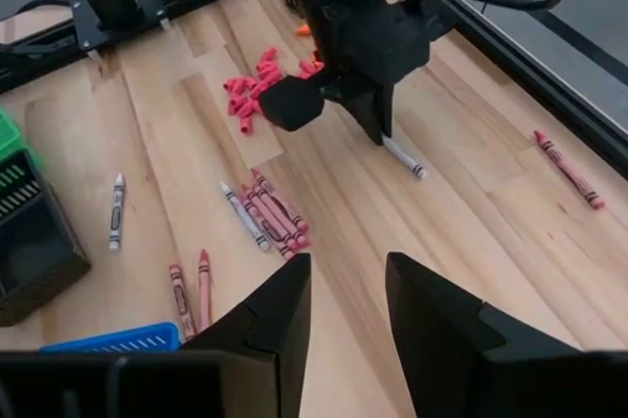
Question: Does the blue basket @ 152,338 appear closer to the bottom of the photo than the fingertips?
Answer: Yes

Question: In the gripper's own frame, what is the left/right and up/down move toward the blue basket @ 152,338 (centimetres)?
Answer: Left 13.0 centimetres, down 14.6 centimetres

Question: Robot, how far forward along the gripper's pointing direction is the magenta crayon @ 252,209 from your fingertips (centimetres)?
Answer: 26.4 centimetres

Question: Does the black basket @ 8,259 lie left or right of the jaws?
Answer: Left

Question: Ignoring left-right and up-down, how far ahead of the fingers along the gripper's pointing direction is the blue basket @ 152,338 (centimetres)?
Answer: 14.6 centimetres

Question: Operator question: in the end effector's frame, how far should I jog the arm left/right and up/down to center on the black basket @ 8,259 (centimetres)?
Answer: Left 32.3 centimetres, down 14.5 centimetres

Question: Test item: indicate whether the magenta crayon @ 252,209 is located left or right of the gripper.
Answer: Left

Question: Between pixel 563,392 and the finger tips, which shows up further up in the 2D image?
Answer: The finger tips

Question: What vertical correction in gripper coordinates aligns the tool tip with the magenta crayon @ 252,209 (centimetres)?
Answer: Down 9.1 centimetres

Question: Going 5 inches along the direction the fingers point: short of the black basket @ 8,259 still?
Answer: Yes

